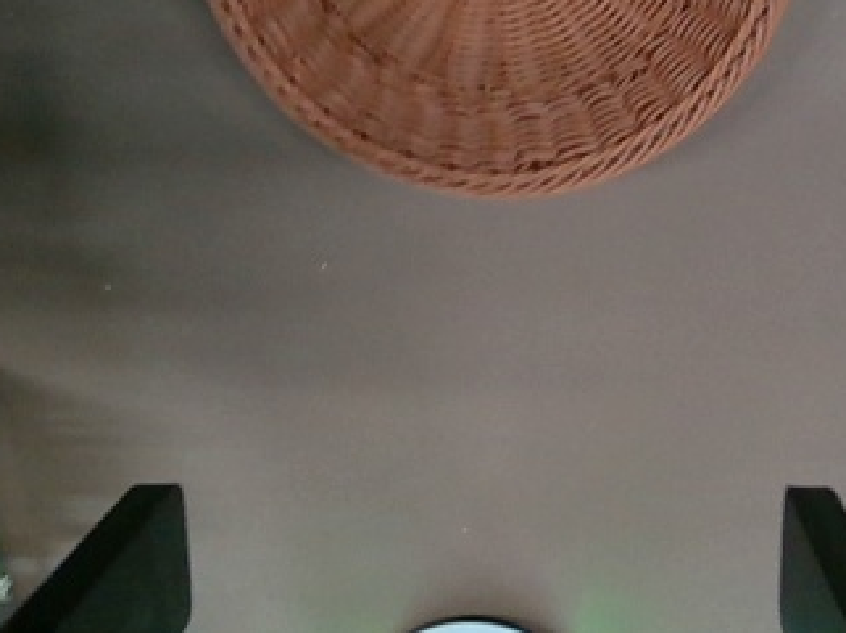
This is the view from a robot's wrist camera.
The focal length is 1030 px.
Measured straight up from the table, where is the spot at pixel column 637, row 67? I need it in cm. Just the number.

2.2

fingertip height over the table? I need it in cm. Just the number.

41.3

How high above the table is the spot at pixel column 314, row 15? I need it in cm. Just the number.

2.0

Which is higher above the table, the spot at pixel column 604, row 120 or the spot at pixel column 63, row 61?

spot at pixel column 604, row 120

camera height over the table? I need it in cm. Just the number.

54.3

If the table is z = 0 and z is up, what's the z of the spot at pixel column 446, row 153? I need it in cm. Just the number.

4.7

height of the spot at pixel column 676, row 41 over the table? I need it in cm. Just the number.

2.6

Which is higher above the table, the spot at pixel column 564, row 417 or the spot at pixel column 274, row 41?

spot at pixel column 274, row 41

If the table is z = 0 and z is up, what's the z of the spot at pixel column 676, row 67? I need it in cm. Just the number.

3.7

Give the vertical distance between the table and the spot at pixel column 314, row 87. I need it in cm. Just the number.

4.5

